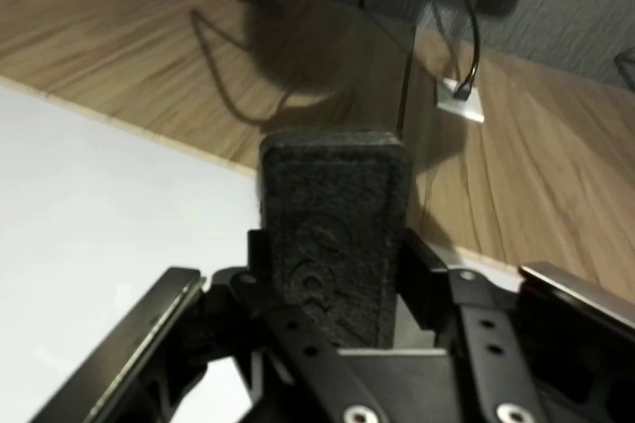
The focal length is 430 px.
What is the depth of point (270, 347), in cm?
9.2
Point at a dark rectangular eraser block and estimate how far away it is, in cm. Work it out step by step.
Pixel: (334, 202)
Edges: (269, 238), (400, 238)
Apparent size = 400 − 269 = 131 px
Real size ≈ 4.8 cm
Depth = focal length × real size ÷ apparent size = 430 × 4.8 ÷ 131 = 15.8 cm
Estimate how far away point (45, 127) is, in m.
0.48
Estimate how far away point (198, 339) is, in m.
0.12
